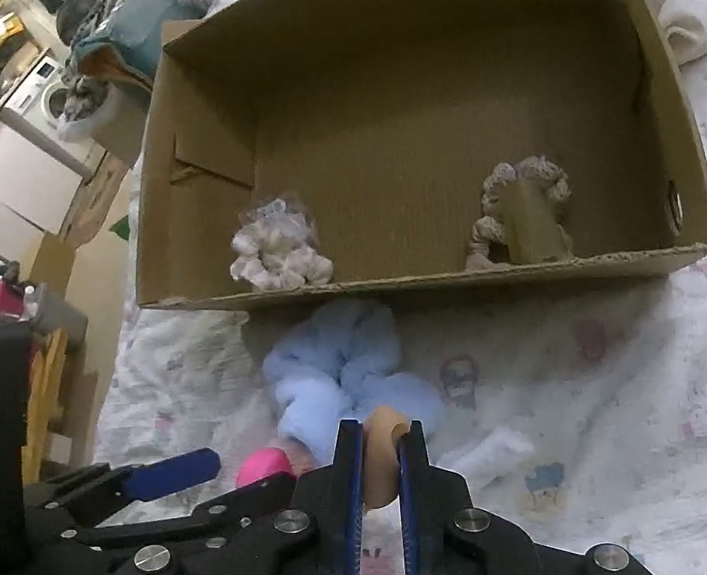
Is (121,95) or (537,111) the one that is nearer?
(537,111)

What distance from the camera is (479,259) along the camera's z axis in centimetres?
23.4

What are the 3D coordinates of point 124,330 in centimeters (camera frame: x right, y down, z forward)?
(-23.0, 3.9, 40.7)

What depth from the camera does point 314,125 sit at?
1.038 ft

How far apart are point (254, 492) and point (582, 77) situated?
28.5cm

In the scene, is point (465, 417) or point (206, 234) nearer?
point (465, 417)

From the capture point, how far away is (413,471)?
0.093 metres

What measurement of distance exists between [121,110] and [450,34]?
74.8 centimetres

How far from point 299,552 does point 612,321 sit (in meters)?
0.188

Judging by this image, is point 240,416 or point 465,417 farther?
point 240,416

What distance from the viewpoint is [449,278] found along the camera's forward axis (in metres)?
0.157

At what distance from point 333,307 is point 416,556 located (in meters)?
0.160

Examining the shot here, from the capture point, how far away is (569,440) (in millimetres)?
170

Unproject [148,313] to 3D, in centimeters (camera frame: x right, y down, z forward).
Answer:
(-18.3, 2.0, 37.0)

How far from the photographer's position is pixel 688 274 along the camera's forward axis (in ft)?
0.607

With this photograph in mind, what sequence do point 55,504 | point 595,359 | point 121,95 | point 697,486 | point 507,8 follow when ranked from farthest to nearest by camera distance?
1. point 121,95
2. point 507,8
3. point 595,359
4. point 55,504
5. point 697,486

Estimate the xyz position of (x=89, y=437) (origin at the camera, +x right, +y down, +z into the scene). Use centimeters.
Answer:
(-89.5, 48.0, 125.0)

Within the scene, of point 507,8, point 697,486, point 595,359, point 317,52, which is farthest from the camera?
point 317,52

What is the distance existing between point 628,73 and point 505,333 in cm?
16.5

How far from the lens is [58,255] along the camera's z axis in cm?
194.3

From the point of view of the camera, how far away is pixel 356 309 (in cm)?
22.2

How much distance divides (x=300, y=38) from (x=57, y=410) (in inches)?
65.89

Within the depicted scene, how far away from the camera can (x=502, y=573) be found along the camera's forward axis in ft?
0.189
